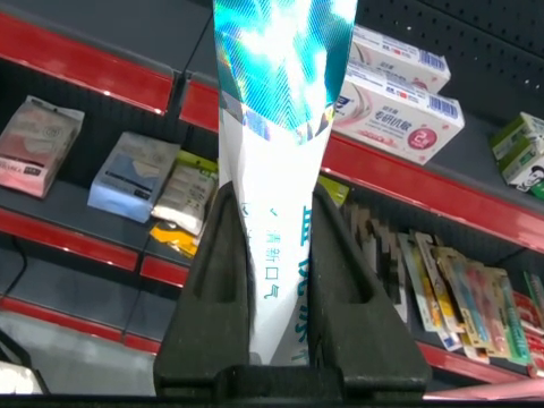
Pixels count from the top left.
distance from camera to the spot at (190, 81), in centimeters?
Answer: 37.1 cm
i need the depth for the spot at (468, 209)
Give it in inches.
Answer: 17.9 in
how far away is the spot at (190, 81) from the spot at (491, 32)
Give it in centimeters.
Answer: 50.7 cm
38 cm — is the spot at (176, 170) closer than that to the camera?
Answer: no
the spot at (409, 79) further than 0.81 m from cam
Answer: no
